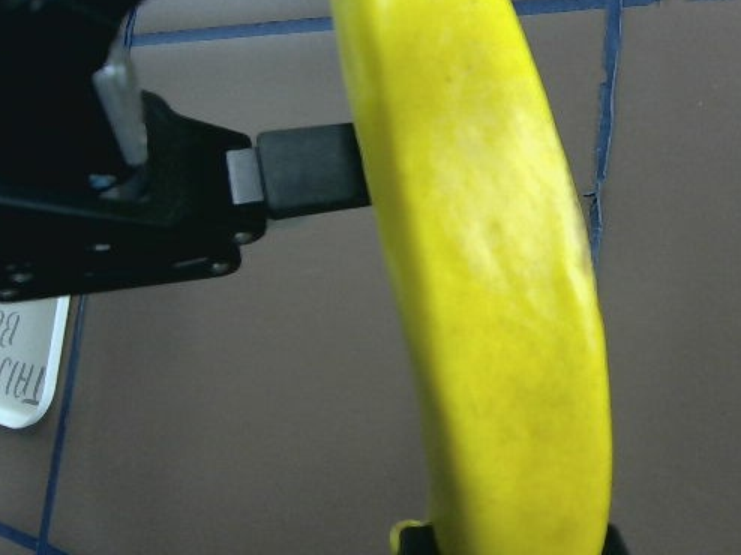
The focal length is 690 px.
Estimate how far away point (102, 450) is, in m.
0.51
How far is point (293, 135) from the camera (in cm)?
18.3
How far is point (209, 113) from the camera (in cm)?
51.7
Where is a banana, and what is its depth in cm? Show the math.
Position in the image: (465, 165)
Edge pixels: (388, 263), (582, 226)
Apparent span = sqrt((582 - 388)^2 + (263 - 226)^2) = 197 px
Physical span ≈ 3.5 cm
Depth = focal length * physical span / apparent span = 690 * 3.5 / 197 = 12.3 cm
